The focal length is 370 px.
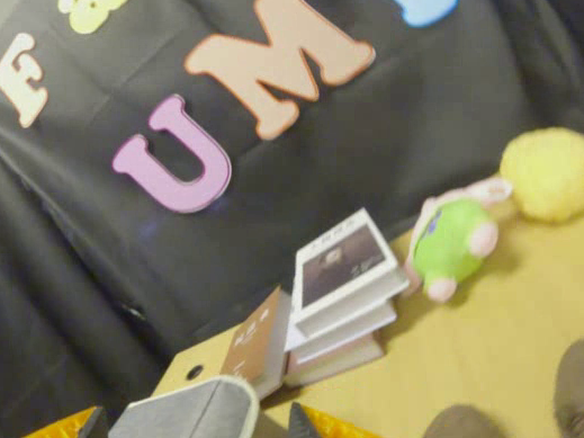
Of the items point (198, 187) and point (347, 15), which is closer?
point (347, 15)

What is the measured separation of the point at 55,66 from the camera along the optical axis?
0.871 meters

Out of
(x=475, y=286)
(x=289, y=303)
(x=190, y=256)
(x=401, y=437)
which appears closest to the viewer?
(x=401, y=437)

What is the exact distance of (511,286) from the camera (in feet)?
1.442

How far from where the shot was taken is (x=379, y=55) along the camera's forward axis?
0.764 metres

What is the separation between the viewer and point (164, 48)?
0.823 metres

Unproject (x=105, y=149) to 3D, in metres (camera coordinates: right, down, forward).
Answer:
(-0.525, -0.251, 0.961)

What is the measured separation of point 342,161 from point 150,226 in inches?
23.24

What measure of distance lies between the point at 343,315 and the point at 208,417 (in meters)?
0.253

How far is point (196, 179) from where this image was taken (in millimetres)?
956

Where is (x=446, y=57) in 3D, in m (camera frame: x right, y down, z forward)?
(0.380, -0.432, 0.728)

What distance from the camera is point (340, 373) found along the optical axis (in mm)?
488

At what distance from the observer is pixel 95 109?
0.913 m

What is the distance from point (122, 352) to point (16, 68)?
1153 millimetres

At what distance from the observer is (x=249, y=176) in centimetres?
93.0

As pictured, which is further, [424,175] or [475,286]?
[424,175]

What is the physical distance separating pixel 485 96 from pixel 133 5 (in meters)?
0.906

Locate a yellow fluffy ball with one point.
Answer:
[551,175]
